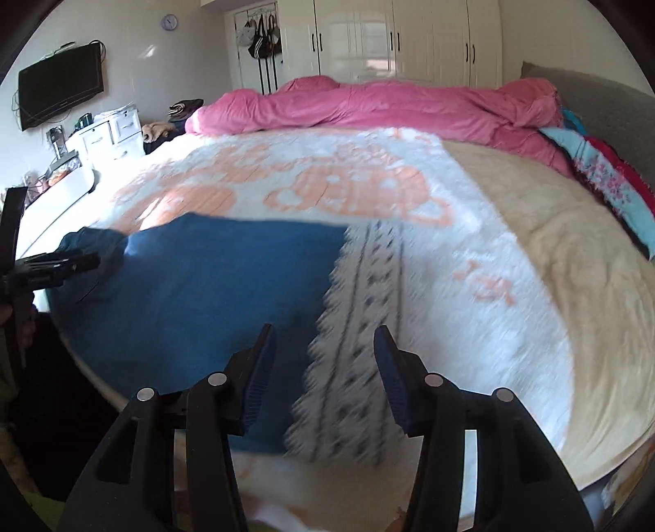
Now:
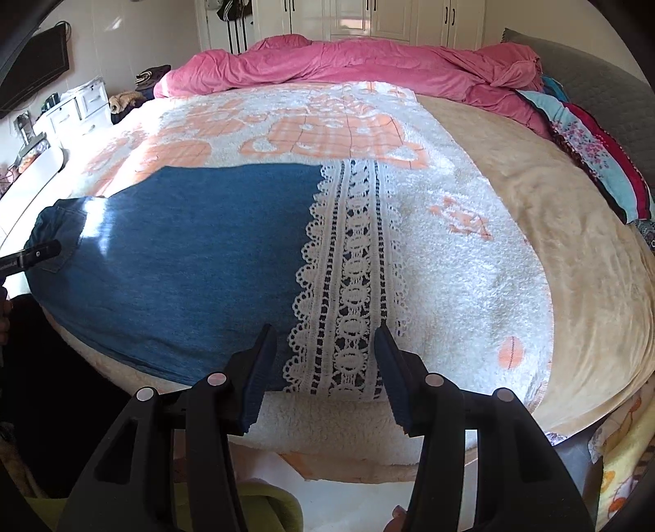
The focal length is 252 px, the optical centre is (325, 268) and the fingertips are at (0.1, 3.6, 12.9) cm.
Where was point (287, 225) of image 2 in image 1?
[306, 291]
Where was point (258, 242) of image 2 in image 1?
[277, 306]
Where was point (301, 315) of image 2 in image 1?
[308, 386]
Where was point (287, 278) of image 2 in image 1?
[301, 346]
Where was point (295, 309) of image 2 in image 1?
[304, 379]
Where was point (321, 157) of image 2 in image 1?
[345, 214]
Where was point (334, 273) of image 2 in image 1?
[348, 343]
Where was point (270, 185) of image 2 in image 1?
[293, 245]
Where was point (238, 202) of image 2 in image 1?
[260, 261]
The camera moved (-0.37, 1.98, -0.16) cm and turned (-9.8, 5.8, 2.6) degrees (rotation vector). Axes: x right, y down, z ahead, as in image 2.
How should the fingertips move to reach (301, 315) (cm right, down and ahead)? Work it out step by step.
Match in image 1: (308, 386)
Lens distortion: too large to triangulate
Depth ≈ 14.2 cm
Right of the camera = (x − centre x) × depth / focal length = (301 − 325) × 14.2 / 252 = -1.4 cm
Down from the camera = (y − centre y) × depth / focal length = (315 − 268) × 14.2 / 252 = 2.6 cm
From the fingertips = (right, down, depth) − fingertips = (-1.4, 2.6, 14.2) − (0.1, 3.6, 12.9) = (-1.5, -1.0, 1.3) cm
If I closed now, would that point be between the fingertips? maybe
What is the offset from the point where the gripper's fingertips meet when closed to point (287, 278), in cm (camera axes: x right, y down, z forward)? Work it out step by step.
Match in image 1: (301, 346)
Lens distortion: too large to triangulate
Depth ≈ 15.8 cm
Right of the camera = (x − centre x) × depth / focal length = (287 − 325) × 15.8 / 252 = -2.4 cm
Down from the camera = (y − centre y) × depth / focal length = (278 − 268) × 15.8 / 252 = 0.6 cm
From the fingertips = (right, down, depth) − fingertips = (-2.4, 0.6, 15.8) − (0.1, 3.6, 12.9) = (-2.5, -3.0, 2.9) cm
If I closed now, would that point be between the fingertips? no
